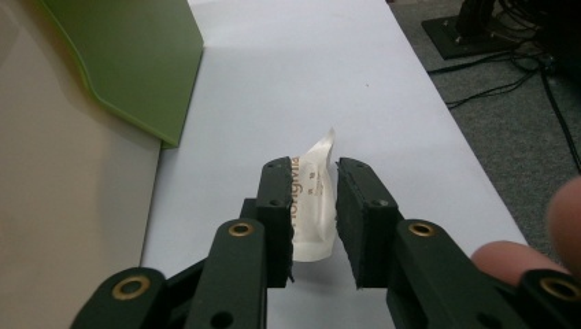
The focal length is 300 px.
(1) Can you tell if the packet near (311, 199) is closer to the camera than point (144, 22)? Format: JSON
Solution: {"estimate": true}
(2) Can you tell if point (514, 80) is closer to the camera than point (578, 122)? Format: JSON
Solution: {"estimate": false}
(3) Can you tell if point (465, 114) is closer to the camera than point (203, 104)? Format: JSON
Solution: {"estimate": false}
